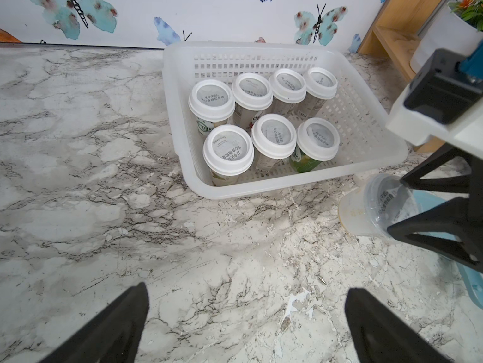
[request] Is the white perforated basket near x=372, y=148 less than 20 cm from where the fingers end? Write 1 for yes and 0 for no.
[reply] 0
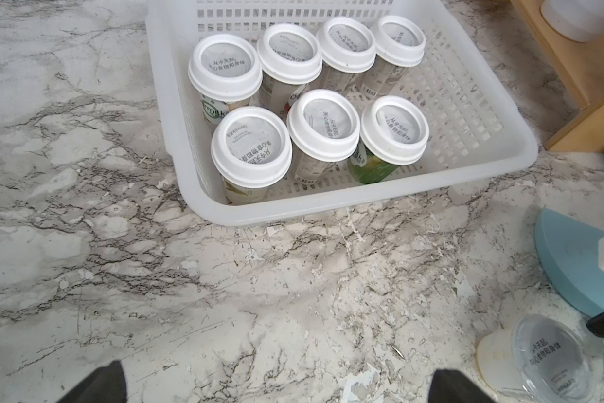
[request] Is the white perforated basket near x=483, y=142 less than 14 cm from where the fingers end? Write 1 for yes and 0 for no.
[reply] 0
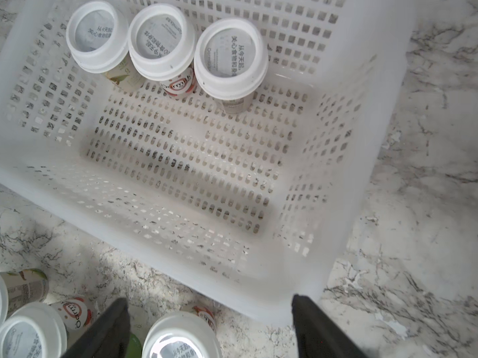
[request] Is the white perforated basket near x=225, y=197 less than 8 cm from where the fingers end? Write 1 for yes and 0 for no.
[reply] 0
